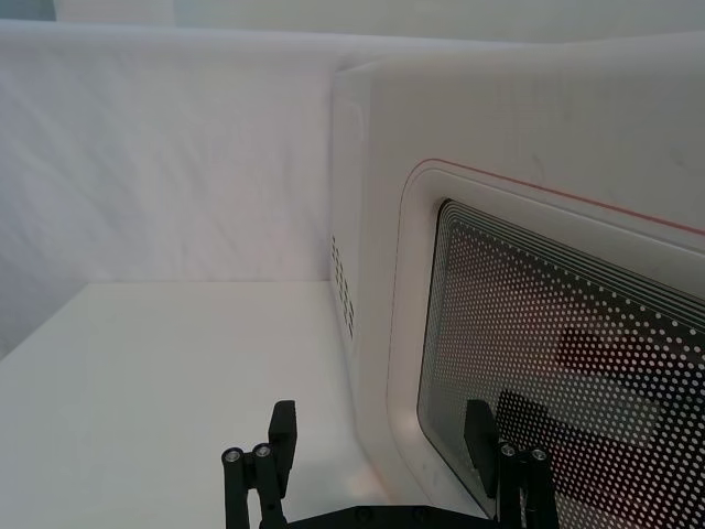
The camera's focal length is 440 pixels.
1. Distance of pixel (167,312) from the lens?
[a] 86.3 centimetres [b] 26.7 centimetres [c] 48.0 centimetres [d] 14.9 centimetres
c
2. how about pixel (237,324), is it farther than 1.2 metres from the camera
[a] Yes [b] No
b
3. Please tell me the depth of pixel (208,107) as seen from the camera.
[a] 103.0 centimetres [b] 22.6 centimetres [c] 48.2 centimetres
c
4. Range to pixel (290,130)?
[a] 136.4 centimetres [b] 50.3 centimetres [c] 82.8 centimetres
b
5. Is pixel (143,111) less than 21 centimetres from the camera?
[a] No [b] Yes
a
